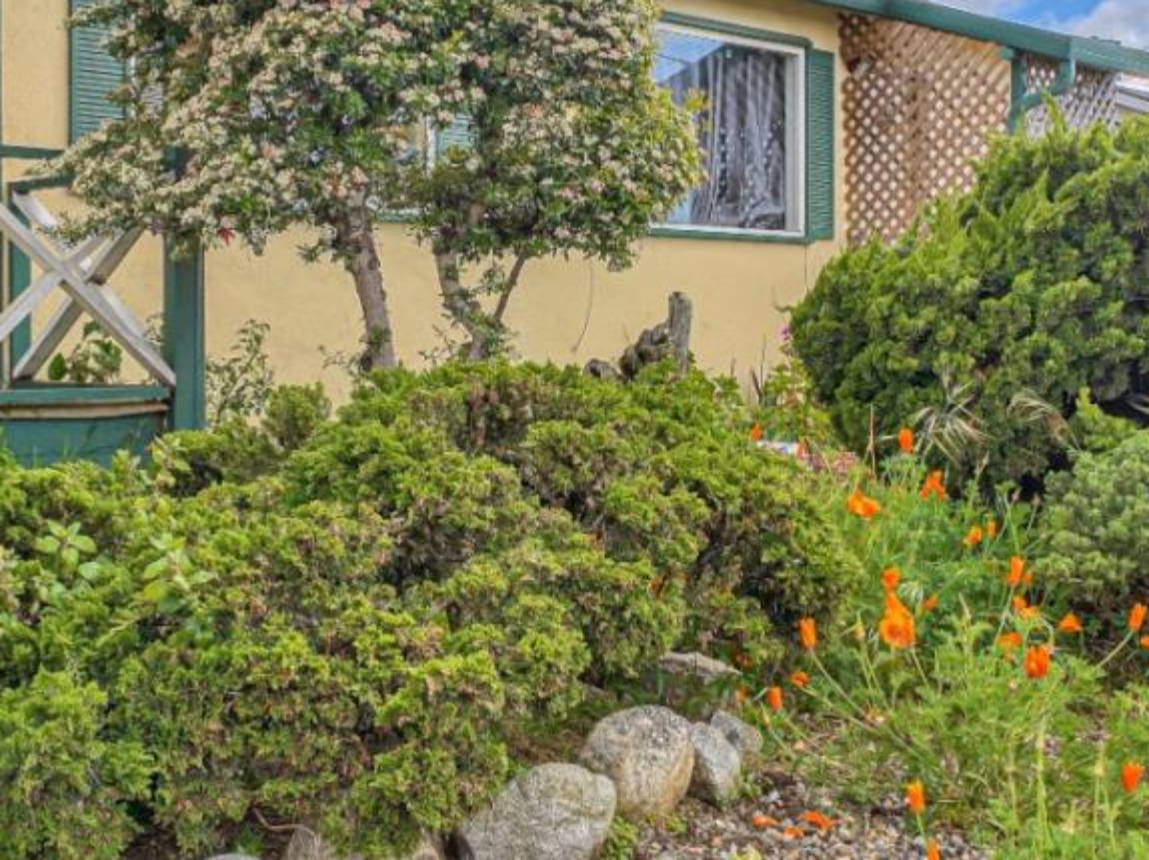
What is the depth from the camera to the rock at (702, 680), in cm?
272.7
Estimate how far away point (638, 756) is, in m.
2.385
